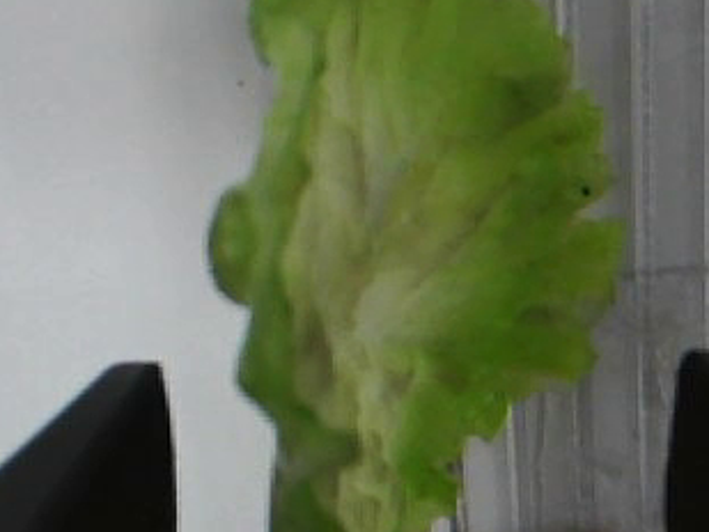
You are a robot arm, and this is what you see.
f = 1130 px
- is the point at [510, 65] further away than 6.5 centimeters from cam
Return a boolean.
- True
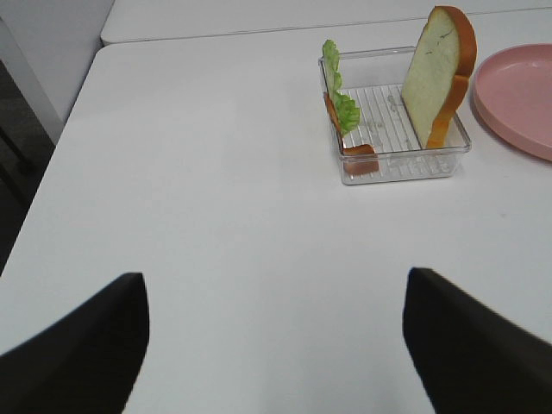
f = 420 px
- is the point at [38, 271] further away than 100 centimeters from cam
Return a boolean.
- False
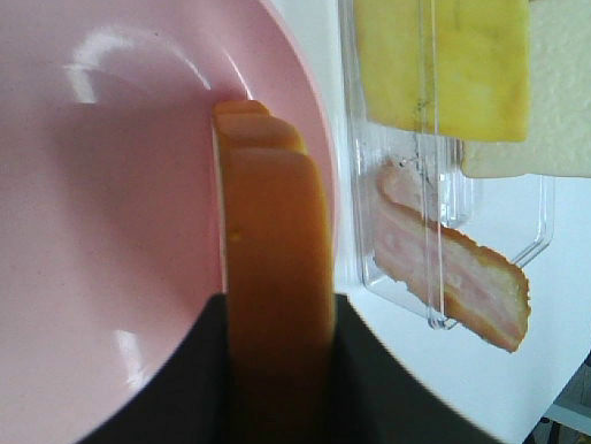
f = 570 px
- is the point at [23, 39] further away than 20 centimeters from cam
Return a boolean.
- False
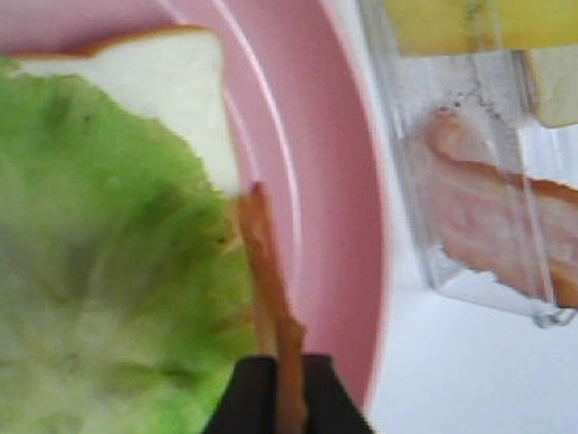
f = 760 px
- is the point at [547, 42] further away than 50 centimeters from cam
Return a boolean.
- False
